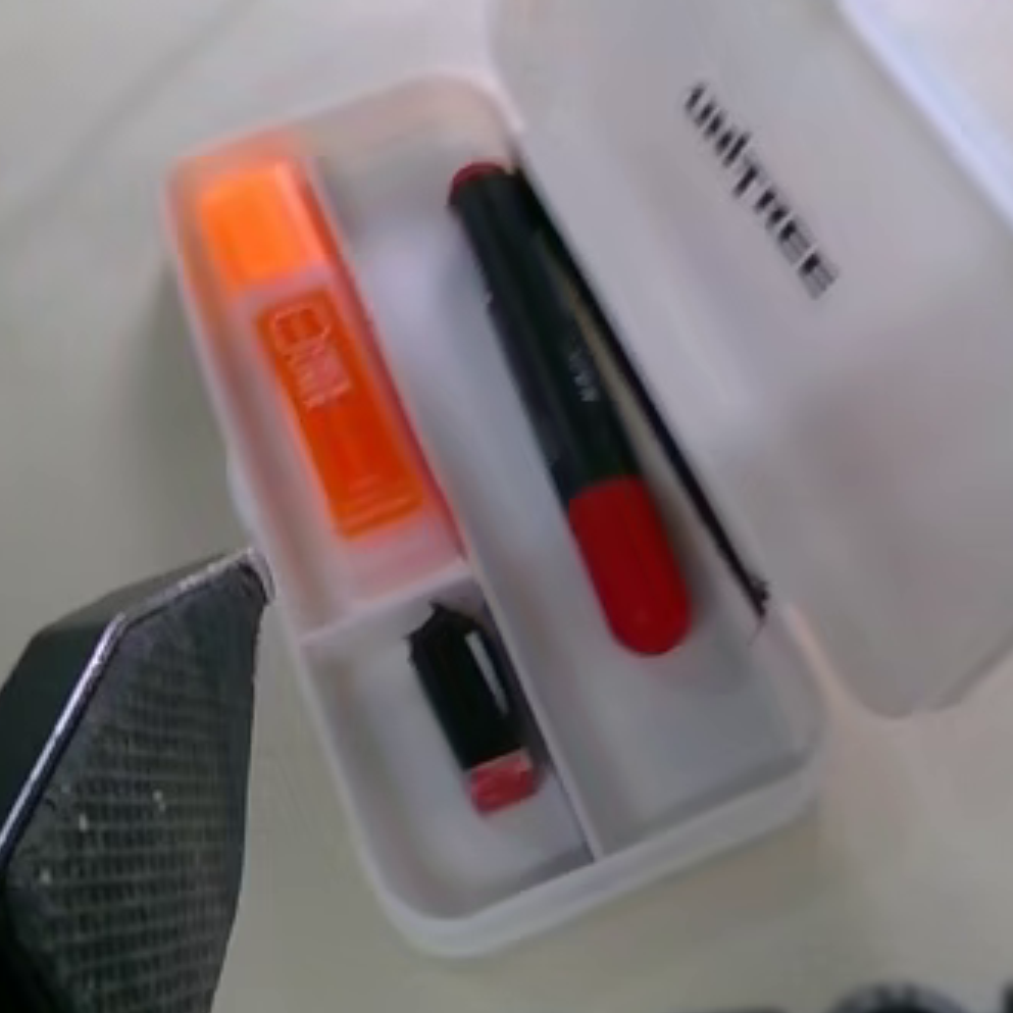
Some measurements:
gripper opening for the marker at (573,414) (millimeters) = 17
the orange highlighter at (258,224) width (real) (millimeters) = 21
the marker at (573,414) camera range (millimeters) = 244
